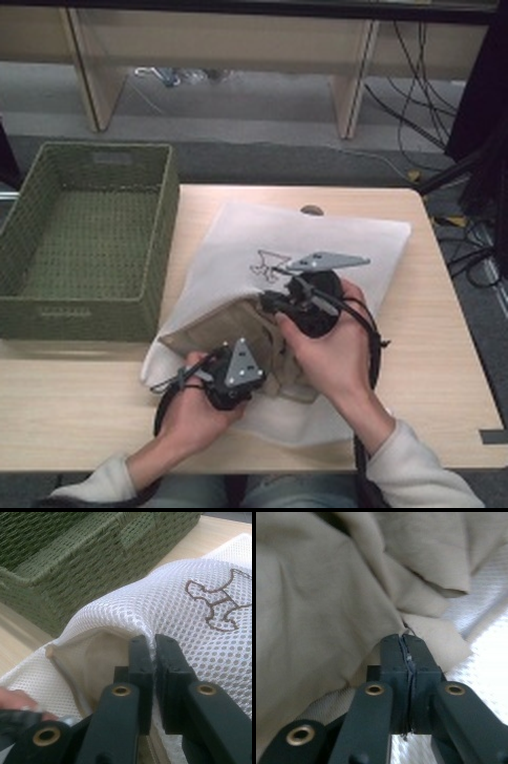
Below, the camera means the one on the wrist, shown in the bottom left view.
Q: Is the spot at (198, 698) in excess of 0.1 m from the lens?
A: No
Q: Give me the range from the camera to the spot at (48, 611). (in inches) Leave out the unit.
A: 10.8
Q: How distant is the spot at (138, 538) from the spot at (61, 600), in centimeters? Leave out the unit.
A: 15.6
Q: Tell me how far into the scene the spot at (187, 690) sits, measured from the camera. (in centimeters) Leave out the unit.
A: 7.2
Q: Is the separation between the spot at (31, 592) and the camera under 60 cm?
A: Yes
